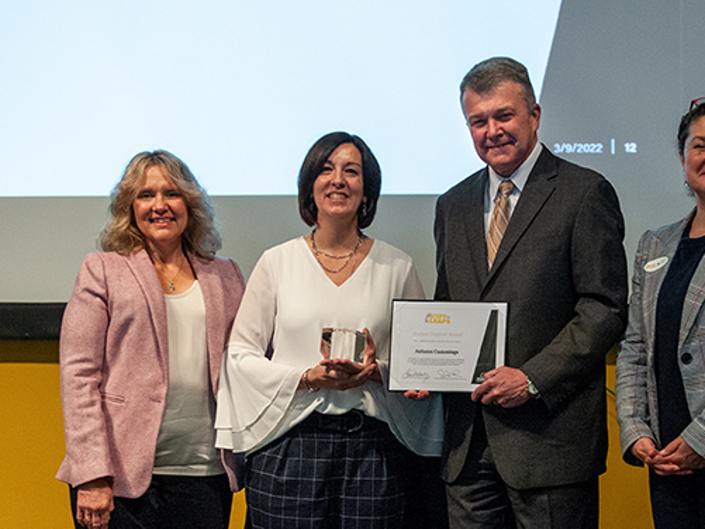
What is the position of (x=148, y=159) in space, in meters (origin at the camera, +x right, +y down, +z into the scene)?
(-0.49, -0.25, 2.56)

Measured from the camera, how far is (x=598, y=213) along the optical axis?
226 cm

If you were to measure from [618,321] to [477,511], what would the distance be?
1.73 ft

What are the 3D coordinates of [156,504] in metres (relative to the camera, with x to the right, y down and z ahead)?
(-0.46, 0.56, 2.42)

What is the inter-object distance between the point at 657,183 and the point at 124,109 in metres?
1.68

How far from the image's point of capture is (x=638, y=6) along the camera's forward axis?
3.12 m

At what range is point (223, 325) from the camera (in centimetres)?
252

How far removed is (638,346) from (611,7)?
1.31 m

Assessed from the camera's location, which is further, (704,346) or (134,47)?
(134,47)

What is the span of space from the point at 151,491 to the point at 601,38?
186cm

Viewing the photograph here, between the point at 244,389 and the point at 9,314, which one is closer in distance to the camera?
the point at 244,389

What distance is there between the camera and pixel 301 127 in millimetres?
3265

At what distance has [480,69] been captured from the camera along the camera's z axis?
2.31m

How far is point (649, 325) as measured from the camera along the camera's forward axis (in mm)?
2203

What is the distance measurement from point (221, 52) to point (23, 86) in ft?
2.15

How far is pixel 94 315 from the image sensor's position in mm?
2431

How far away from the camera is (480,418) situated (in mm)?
2268

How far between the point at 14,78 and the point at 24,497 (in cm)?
136

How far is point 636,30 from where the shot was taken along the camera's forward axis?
3.11 meters

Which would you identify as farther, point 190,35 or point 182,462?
point 190,35

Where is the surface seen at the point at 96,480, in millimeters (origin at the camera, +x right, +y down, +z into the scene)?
(-573, 487, 2341)
